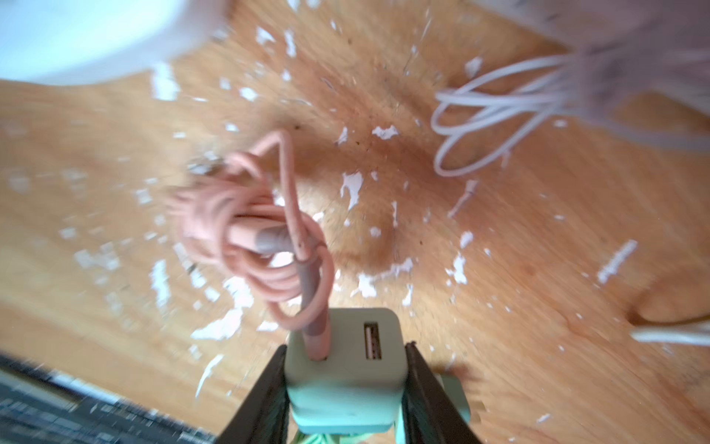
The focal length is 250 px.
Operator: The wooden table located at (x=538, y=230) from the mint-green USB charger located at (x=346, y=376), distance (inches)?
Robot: 5.1in
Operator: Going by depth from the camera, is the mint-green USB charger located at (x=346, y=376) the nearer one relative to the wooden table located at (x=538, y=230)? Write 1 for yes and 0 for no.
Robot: 1
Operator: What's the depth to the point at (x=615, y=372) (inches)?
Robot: 7.1in
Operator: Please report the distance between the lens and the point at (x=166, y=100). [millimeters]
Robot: 115mm
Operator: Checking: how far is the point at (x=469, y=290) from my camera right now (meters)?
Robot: 0.154m
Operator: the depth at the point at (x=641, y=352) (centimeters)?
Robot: 17.4cm
